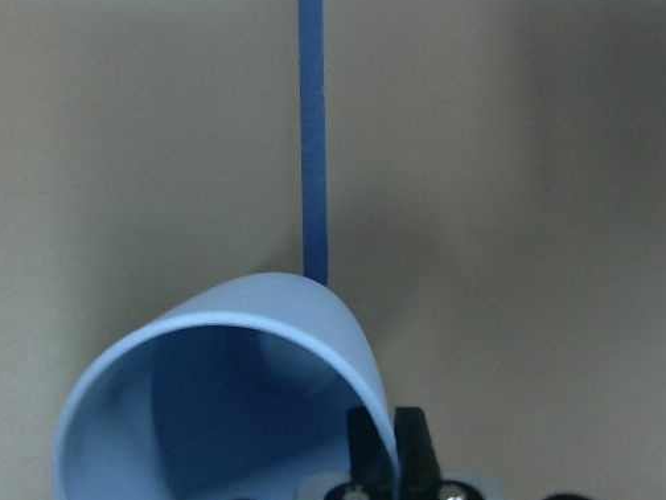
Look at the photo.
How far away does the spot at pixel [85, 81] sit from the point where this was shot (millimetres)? 235 mm
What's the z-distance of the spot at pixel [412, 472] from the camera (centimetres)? 12.7 cm
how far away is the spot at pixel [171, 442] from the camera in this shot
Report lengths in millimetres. 196 mm
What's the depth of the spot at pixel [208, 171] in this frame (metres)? 0.240 m
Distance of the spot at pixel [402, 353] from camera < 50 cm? Yes
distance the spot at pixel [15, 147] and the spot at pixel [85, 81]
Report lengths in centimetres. 3.7 cm
